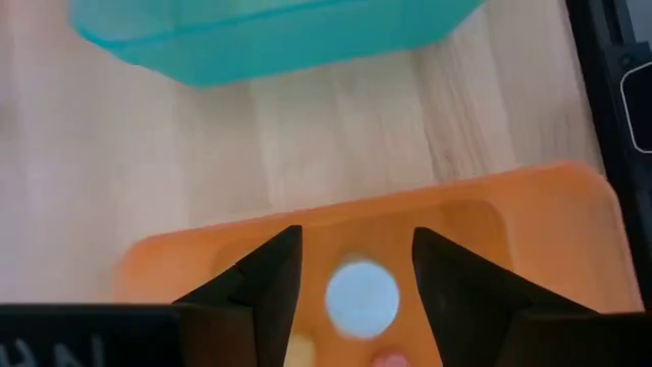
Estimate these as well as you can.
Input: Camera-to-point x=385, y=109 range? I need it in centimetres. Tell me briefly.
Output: Around 19.2 centimetres.
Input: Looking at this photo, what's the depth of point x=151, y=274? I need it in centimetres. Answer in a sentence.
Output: Point x=151, y=274 sits about 18.9 centimetres away.
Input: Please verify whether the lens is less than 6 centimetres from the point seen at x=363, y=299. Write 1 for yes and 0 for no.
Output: 0
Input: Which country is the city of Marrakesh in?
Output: Morocco
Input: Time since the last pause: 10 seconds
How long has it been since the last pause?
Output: 10 seconds
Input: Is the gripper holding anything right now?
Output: It doesn't appear to be; its fingers are open.
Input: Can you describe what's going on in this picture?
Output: A dark two-fingered gripper is poised over an orange container on a light wooden surface, with a round white-topped object between and below its fingers. A teal container sits farther back, and something black runs along the right edge. The picture is rather blurry.
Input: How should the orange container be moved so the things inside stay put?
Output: Keep it level and move it slowly so nothing inside rolls or tips over.
